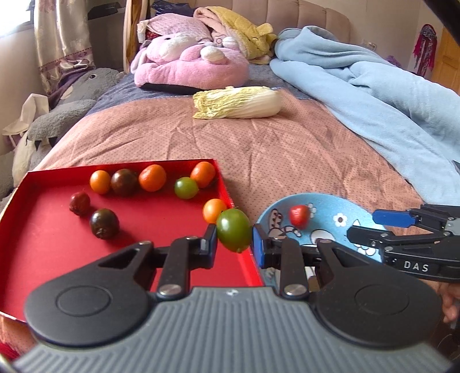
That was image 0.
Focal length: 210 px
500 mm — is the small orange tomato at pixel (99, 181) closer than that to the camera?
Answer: Yes
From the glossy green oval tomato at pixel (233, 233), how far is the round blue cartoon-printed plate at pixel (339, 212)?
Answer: 221 mm
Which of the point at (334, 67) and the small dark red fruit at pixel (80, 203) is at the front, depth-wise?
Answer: The small dark red fruit at pixel (80, 203)
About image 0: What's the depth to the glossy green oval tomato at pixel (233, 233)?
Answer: 137 mm
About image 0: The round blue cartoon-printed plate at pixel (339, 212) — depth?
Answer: 290 mm
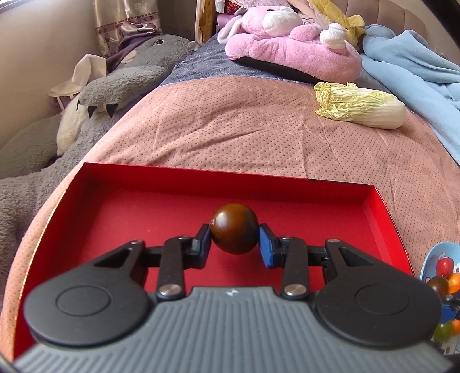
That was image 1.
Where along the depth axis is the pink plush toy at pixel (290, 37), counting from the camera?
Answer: 427 mm
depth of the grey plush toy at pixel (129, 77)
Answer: 621 mm
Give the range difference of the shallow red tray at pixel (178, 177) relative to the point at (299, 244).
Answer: 104 mm
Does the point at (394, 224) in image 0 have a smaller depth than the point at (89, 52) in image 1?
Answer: Yes
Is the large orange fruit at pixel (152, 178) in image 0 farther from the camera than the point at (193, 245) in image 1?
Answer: Yes
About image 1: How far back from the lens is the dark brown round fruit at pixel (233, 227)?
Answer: 135 mm
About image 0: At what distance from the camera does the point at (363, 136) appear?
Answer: 452 mm
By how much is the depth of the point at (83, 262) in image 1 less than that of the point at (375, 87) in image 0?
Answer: 342 mm
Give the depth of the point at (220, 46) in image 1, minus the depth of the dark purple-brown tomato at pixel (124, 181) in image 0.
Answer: 382 mm
